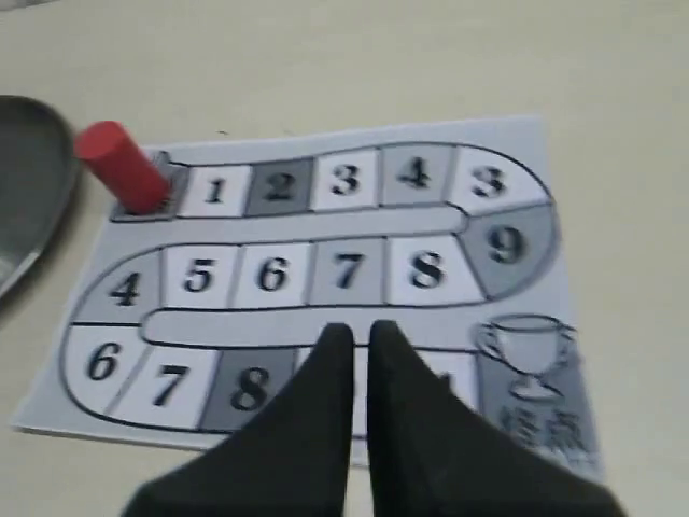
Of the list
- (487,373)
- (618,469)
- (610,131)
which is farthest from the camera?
(610,131)

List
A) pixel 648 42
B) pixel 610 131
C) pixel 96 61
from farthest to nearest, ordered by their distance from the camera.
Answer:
pixel 96 61 → pixel 648 42 → pixel 610 131

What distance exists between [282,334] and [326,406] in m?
0.217

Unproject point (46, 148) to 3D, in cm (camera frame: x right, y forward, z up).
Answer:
(-23.7, 42.9, 7.1)

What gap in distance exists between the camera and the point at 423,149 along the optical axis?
13.85 inches

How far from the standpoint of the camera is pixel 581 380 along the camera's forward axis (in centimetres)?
24.6

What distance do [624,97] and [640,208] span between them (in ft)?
0.295

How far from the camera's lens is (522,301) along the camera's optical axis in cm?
27.5

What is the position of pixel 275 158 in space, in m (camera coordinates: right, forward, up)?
(-0.048, 0.377, 0.056)

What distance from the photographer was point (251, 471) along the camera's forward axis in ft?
0.198

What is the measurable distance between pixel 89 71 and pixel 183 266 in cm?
26.9

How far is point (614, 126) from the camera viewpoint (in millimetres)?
330

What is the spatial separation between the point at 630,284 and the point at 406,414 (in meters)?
0.235

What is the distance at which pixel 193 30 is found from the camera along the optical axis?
1.639ft

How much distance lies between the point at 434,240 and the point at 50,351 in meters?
0.238

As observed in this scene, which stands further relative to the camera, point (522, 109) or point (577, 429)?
point (522, 109)

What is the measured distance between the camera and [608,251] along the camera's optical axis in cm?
28.3

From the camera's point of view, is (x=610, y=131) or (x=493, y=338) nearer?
(x=493, y=338)

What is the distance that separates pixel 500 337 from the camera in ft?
0.872

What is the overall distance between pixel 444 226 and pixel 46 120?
34.0cm

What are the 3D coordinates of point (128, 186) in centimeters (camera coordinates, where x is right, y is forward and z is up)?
(-14.1, 35.0, 3.3)

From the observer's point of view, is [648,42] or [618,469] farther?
[648,42]

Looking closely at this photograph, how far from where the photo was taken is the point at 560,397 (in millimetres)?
244
